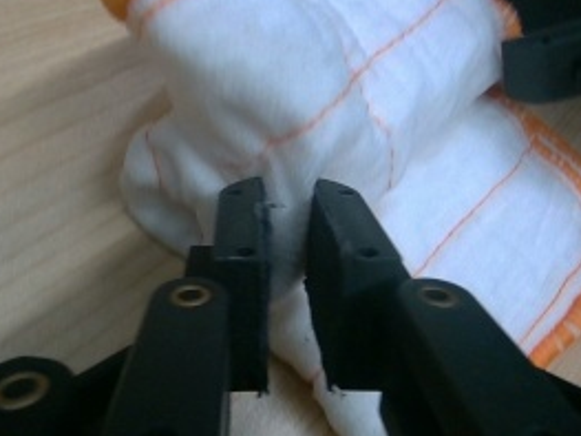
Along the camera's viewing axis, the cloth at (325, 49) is 9.8 centimeters out.
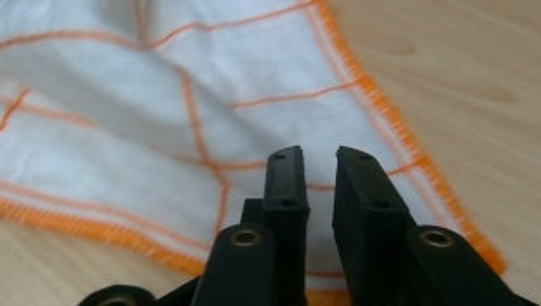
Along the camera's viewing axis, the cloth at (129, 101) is 12.0 centimeters out.
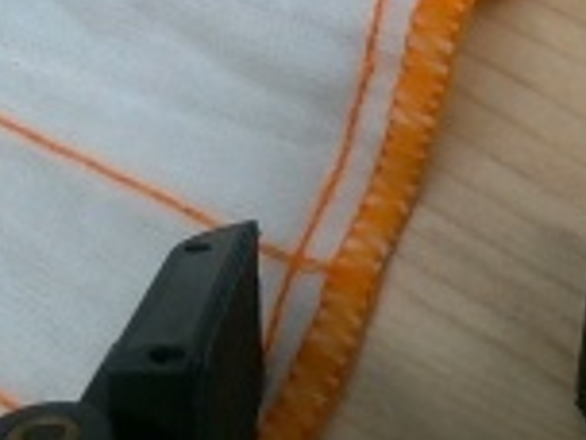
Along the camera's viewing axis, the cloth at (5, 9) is 14.3 centimeters out.
